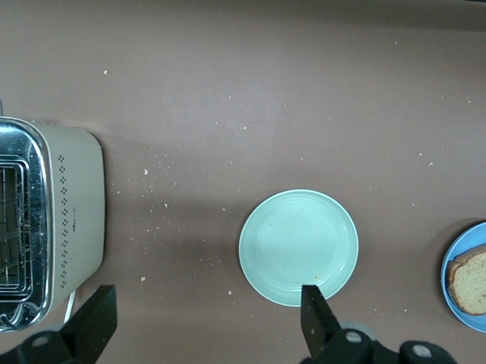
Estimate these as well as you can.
The gripper is lined up with the toaster at pixel column 36, row 173 once it moves 203 mm to the left and 46 mm up.
Projected onto the approach axis, the distance from the fingertips to the toaster at pixel column 36, row 173 comes to 185 mm.
